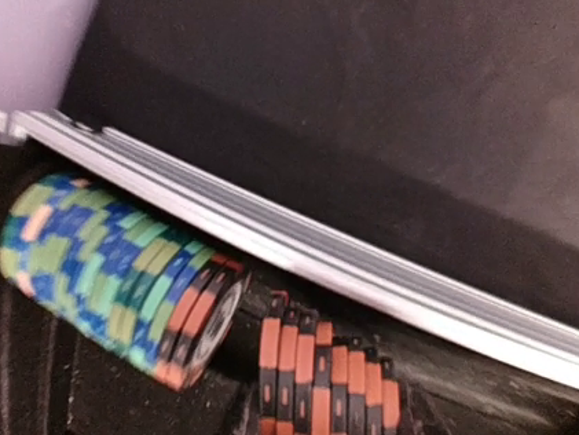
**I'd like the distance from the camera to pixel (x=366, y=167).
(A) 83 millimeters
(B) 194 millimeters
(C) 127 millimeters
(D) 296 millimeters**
C

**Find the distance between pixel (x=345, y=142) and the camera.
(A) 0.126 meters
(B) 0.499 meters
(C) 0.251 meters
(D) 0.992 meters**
A

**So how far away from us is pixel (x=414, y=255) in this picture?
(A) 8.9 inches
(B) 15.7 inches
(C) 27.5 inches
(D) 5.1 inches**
D

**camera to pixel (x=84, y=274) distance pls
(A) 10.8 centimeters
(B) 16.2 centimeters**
A

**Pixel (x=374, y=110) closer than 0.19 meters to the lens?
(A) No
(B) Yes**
B

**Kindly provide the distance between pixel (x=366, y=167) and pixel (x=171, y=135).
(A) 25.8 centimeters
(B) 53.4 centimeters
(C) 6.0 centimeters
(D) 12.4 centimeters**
C

